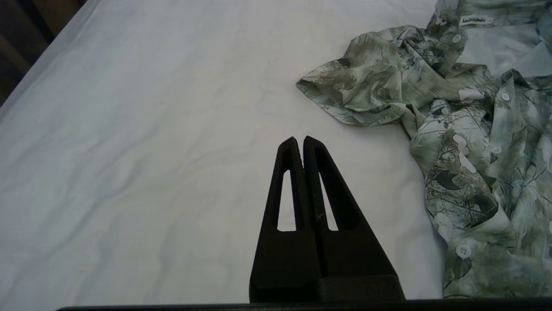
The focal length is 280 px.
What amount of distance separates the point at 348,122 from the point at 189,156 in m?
0.224

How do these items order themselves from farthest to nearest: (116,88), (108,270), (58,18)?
1. (58,18)
2. (116,88)
3. (108,270)

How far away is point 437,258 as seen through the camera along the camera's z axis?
31.6 cm

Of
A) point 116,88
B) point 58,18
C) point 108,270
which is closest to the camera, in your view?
point 108,270

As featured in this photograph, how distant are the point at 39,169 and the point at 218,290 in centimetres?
25.4

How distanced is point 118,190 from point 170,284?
4.96 inches

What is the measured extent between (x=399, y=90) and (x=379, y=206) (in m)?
0.182

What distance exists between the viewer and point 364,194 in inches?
13.65

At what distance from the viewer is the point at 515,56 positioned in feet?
1.540

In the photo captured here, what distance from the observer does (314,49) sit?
483mm

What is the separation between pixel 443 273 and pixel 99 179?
1.350 feet

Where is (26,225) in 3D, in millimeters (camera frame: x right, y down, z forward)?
(-267, 71, 299)

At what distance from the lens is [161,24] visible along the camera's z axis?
0.473 meters

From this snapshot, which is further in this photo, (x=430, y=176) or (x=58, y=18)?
(x=58, y=18)

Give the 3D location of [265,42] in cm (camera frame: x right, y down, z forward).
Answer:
(-1.6, -20.0, 47.9)

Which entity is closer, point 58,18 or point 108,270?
point 108,270

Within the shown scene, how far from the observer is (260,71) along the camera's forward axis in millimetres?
446

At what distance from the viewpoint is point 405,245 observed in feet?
1.049

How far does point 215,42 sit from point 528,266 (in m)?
0.498

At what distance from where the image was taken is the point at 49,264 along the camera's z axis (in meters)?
0.287

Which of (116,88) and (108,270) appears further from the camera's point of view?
(116,88)

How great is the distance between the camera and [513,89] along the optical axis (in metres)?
0.424

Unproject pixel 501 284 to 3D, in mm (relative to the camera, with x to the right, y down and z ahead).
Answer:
(224, 123, 272)
